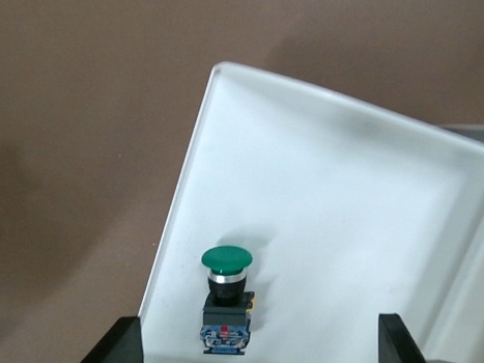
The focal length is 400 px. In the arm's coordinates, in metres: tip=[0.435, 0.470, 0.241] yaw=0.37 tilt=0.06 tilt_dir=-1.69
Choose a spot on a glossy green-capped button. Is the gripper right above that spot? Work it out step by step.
Glossy green-capped button: at (227, 259)
Where the gripper would land: (276, 214)
Error right in the image: about -0.036 m
Error up in the image: about -0.026 m
Image right, in the arm's axes = (cos(yaw), sin(yaw)) = (cos(0.37), sin(0.37)) = (0.932, 0.362)
Image up, in the arm's axes = (-sin(yaw), cos(yaw)) = (-0.362, 0.932)
Move = error right * image right + error up * image up = -0.036 * (0.932, 0.362) + (-0.026) * (-0.362, 0.932) = (-0.024, -0.037) m
Target = tip + move = (0.435, 0.470) + (-0.024, -0.037) = (0.411, 0.433) m
Distance to move = sqrt((-0.024)^2 + (-0.037)^2) = 0.044 m
Lined up (within 0.02 m)? 0.044 >= 0.02, so no
